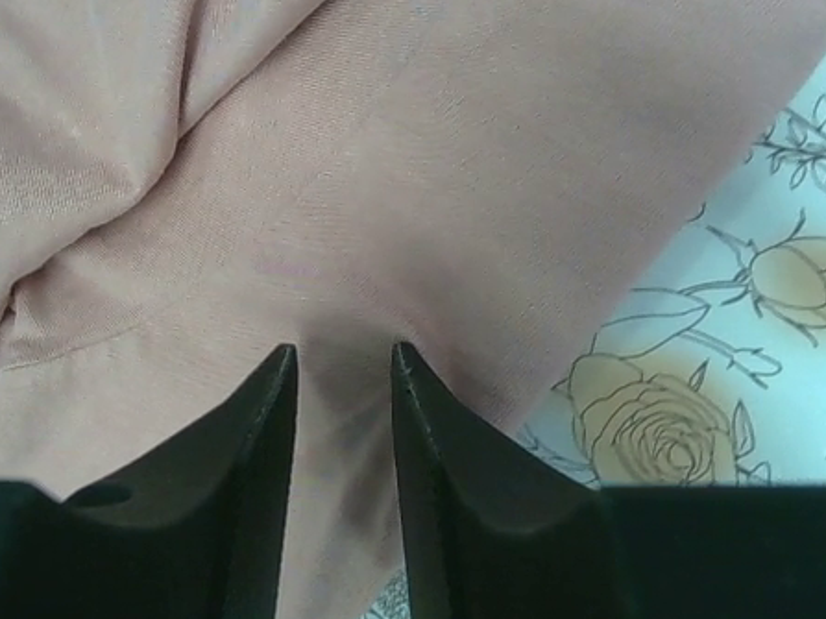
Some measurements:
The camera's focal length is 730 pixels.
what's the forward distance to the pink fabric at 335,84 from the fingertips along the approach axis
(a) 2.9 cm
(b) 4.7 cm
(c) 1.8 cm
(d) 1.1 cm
(b)
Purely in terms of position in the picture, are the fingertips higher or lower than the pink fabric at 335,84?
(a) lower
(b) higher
(a)
